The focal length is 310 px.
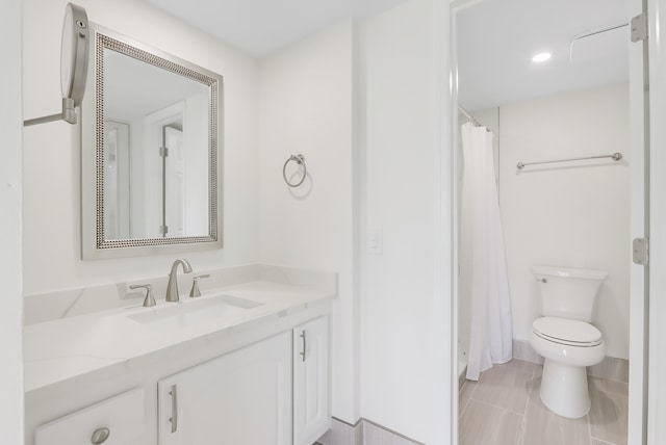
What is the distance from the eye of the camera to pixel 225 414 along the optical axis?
1124mm

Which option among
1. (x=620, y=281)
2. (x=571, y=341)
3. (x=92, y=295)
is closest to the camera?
(x=92, y=295)

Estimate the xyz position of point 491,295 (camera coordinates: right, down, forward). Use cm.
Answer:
(127, 59, 246)

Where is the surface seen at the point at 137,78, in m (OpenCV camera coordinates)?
(-0.92, -0.68, 1.44)

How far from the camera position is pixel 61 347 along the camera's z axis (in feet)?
3.06

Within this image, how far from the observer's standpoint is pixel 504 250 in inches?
104

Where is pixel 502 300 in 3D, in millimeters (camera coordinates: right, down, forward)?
(1420, 660, 2576)

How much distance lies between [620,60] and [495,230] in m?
1.34

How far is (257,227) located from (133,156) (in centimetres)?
79

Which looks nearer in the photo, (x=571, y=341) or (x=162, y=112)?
(x=162, y=112)

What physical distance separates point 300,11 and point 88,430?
1826 millimetres

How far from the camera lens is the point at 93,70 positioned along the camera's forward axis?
1285mm

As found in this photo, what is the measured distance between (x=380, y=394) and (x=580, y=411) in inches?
52.7

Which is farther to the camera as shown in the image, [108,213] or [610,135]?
[610,135]

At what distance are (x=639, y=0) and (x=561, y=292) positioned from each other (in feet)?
6.50

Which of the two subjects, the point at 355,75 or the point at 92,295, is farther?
the point at 355,75

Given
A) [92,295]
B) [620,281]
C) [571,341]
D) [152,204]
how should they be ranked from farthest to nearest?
[620,281], [571,341], [152,204], [92,295]

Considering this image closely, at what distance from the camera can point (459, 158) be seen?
8.43 ft

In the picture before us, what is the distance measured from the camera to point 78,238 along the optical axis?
4.14ft

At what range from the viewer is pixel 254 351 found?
123cm

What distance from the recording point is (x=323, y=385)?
1575 mm

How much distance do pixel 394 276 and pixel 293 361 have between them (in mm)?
626

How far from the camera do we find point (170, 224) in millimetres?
1580
